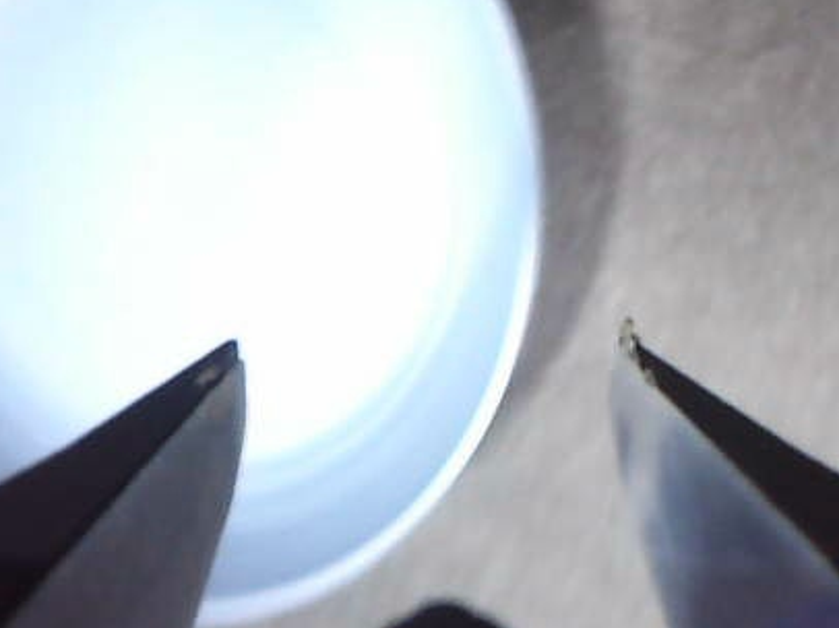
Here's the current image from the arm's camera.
Lateral offset direction of the plate at (x=3, y=3) relative to the TCP: left or right? Reply in plain English. I'm going with left.
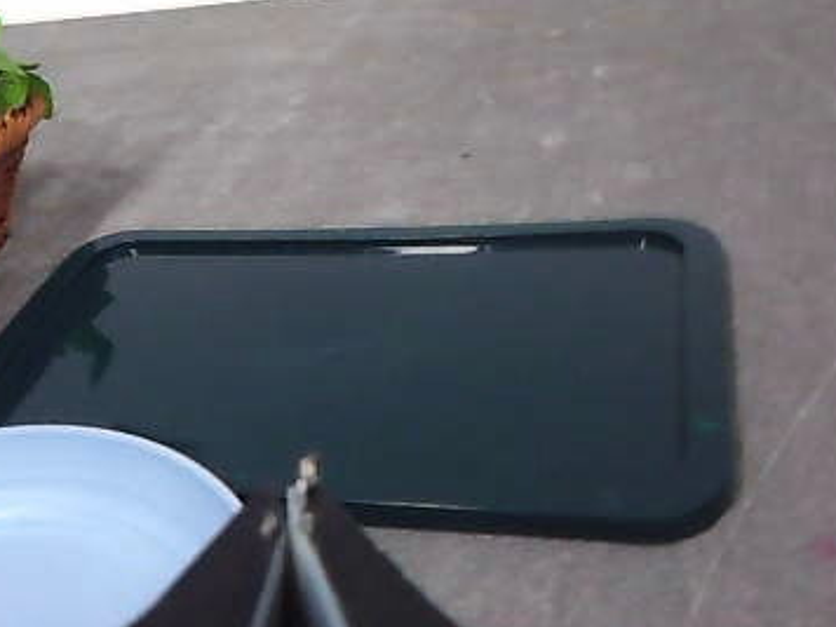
Lateral offset direction of the dark rectangular tray at (x=388, y=372) relative to the TCP: left or right? Reply in plain English. I'm going with right.
